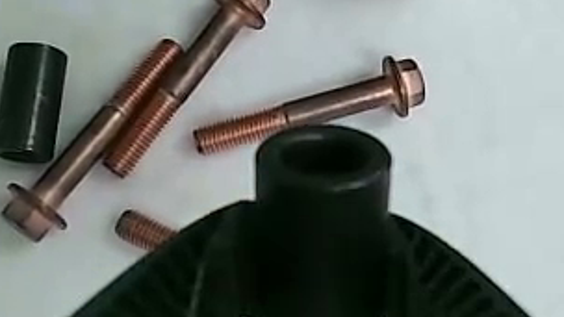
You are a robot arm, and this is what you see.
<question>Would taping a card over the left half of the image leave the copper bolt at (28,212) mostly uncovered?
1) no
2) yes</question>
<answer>1)</answer>
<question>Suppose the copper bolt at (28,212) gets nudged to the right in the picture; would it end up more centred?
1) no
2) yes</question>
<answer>2)</answer>
